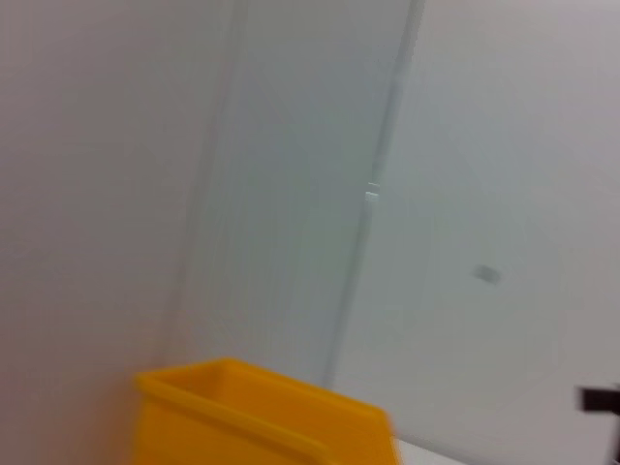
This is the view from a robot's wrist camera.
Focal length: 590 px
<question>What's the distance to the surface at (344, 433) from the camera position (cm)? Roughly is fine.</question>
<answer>56 centimetres.</answer>
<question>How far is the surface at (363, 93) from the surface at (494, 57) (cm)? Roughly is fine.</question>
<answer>20 centimetres.</answer>
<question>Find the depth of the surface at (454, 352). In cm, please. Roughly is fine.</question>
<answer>85 centimetres.</answer>
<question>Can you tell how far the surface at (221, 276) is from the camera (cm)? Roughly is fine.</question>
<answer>64 centimetres.</answer>
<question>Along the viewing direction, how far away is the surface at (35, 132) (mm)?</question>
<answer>417 millimetres.</answer>
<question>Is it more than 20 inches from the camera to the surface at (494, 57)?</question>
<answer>Yes.</answer>
